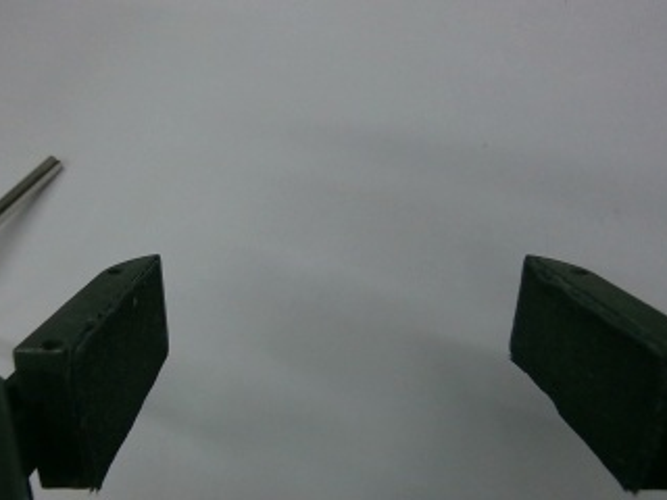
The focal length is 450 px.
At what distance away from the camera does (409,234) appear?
146 mm

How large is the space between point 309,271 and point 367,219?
27mm

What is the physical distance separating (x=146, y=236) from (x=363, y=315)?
7.6cm

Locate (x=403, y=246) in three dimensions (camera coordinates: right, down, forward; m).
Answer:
(0.022, -0.001, 0.144)

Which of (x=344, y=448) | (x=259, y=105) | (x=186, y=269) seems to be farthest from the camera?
(x=259, y=105)

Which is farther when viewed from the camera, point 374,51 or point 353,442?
point 374,51

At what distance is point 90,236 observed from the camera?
0.484ft

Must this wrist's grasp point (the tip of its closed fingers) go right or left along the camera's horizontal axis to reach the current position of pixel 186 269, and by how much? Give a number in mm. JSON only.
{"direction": "left", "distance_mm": 47}

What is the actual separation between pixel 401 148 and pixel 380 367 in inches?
3.11

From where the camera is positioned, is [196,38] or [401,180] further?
[196,38]

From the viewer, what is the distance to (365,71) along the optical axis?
0.18 metres

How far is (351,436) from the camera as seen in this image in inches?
4.60

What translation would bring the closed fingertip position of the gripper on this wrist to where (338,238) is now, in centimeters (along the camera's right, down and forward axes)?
(0.1, -1.2, 3.3)

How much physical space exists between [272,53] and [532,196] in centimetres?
12.0

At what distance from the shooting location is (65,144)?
168mm

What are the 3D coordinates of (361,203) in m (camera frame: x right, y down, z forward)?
(0.009, -0.016, 0.153)

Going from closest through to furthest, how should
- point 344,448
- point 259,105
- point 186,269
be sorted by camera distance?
point 344,448
point 186,269
point 259,105

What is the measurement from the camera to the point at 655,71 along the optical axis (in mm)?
181

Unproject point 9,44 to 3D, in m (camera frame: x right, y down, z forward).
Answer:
(-0.152, -0.097, 0.200)

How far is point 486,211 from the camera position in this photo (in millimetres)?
150

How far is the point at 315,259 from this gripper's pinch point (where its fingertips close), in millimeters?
31

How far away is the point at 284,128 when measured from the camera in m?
0.17

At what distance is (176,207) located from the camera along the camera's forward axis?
0.502 feet

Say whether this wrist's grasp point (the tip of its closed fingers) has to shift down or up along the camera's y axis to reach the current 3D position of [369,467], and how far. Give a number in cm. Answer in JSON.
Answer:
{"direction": "down", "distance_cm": 4.6}

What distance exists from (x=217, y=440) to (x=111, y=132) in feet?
0.41

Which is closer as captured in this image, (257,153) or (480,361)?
(480,361)
